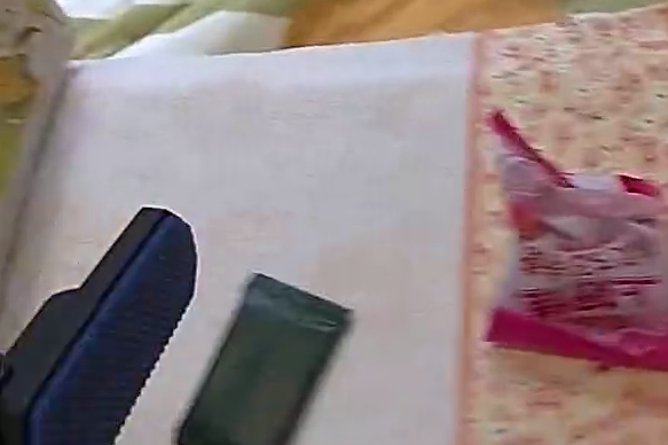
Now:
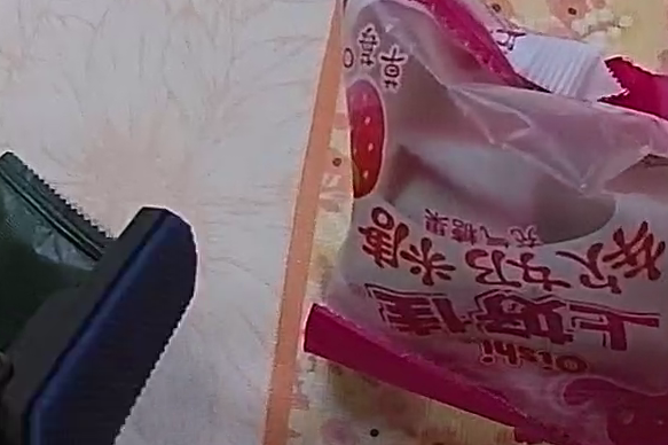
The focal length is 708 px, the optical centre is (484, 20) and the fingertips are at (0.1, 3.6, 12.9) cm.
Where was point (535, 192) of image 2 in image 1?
[597, 230]
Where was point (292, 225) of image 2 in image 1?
[460, 285]
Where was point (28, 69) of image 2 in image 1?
[266, 222]
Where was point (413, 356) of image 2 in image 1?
[547, 325]
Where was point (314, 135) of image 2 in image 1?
[466, 240]
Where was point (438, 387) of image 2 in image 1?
[558, 342]
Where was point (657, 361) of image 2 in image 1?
[661, 313]
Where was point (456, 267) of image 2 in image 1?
[566, 268]
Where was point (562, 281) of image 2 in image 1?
[612, 266]
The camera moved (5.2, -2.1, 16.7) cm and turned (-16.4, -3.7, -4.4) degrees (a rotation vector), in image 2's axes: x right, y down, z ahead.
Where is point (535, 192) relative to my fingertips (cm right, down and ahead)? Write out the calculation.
Same point in image 1: (597, 230)
Lens distortion: too large to triangulate
Estimated depth ≈ 11.0 cm
Right of the camera = (x - centre x) × depth / focal length = (535 - 484) × 11.0 / 708 = 0.8 cm
Down from the camera = (y - centre y) × depth / focal length = (192 - 20) × 11.0 / 708 = 2.7 cm
From the fingertips = (right, down, depth) - fingertips = (0.8, 2.7, 11.0) - (0.1, 3.6, 12.9) = (0.7, -0.9, -1.9) cm
Is that point where the fingertips would close? maybe
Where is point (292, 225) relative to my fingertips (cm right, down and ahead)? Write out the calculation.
Same point in image 1: (460, 285)
Lens distortion: noticeable, but triangulation still works here
Corrected for the turn = (460, 285) rotated by (16.4, 3.7, 4.4) degrees = (495, 70)
Parallax in x = 495 - 292 = 203 px
Pixels from centre = 495 - 484 = 11 px
Depth = (focal length × move right - pixels from centre × move ahead) / parallax = (708 × 5.2 - 11 × 16.7) / 203 = (3681.6 - 183.7) / 203 = 3497.9 / 203 = 17.2 cm
Right of the camera ≈ -4.9 cm
Down from the camera ≈ 5.3 cm
From the fingertips = (right, down, depth) - fingertips = (-4.9, 5.3, 17.2) - (0.1, 3.6, 12.9) = (-5.0, 1.7, 4.3) cm
Is that point where the fingertips would close? no
